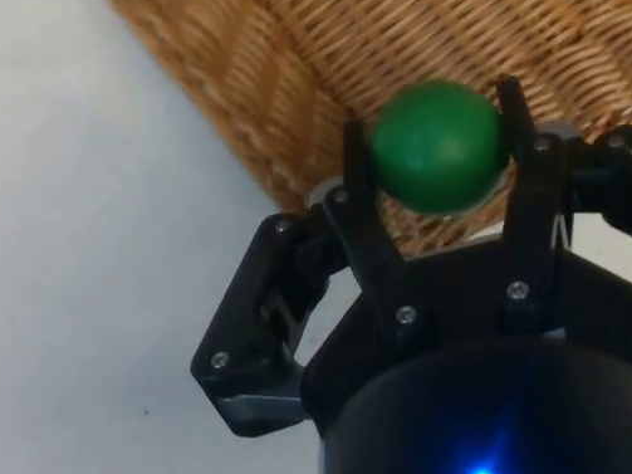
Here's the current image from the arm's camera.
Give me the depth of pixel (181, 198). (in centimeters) Maybe 38.1 centimeters.
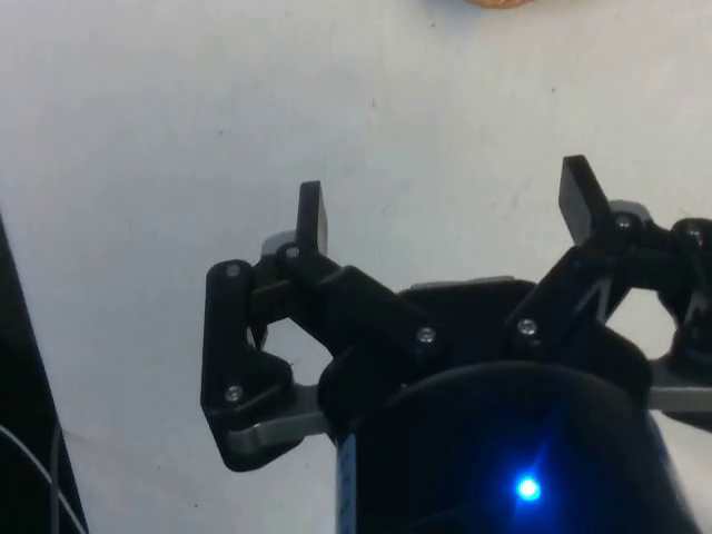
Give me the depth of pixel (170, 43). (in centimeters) Maybe 47.1 centimeters.
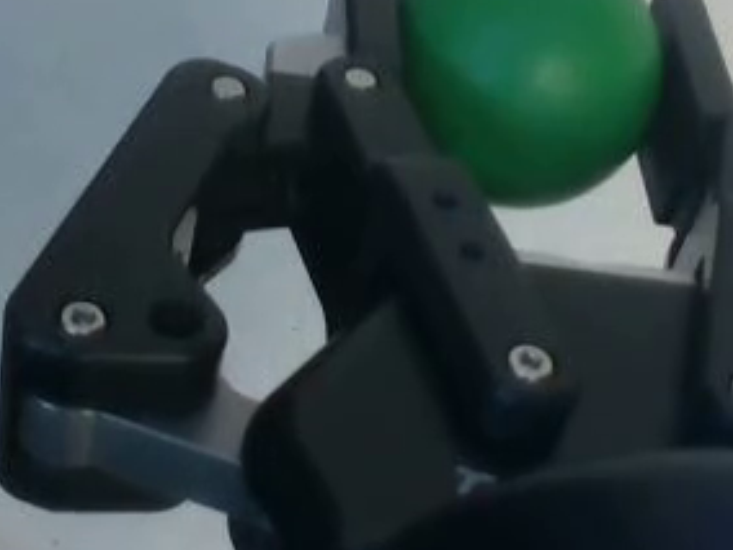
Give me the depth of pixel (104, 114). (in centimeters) Maybe 43.9 centimeters.
